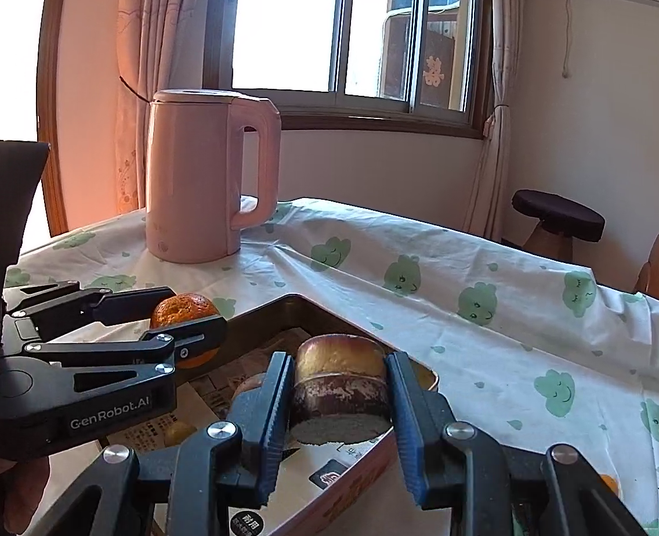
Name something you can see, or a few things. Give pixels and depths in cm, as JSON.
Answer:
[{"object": "brown chunk", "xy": [340, 387], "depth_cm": 9.8}]

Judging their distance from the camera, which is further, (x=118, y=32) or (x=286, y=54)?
(x=286, y=54)

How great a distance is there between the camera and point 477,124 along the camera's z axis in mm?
2054

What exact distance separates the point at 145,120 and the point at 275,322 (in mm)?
859

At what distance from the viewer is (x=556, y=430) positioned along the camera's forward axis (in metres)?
0.22

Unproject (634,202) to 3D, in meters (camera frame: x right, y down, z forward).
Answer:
(1.942, -0.419, 1.619)

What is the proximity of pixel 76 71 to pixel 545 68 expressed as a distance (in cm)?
260.0

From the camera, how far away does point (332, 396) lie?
0.315ft

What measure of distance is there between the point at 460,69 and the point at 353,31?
3.069 feet

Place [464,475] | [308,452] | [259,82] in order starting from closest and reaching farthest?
[464,475], [308,452], [259,82]

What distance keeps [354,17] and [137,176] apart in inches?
46.38

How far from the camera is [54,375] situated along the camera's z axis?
0.09 meters

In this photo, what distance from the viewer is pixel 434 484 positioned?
0.06 metres

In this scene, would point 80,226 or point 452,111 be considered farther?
point 452,111

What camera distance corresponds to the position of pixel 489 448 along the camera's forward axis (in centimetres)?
6.5

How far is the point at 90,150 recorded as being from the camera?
848mm

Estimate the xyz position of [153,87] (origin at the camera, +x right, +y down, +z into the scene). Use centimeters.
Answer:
(-49.5, -50.3, 81.7)

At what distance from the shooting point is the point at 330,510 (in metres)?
0.16
